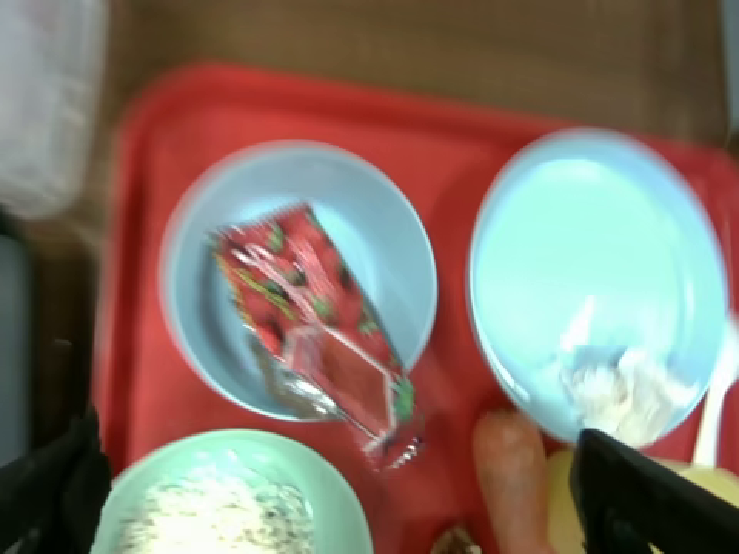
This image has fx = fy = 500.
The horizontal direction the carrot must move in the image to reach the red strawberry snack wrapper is left.
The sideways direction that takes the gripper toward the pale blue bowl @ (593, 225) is right.
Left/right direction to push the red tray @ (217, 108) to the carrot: right.
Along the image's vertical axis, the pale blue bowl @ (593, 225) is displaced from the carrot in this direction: up.
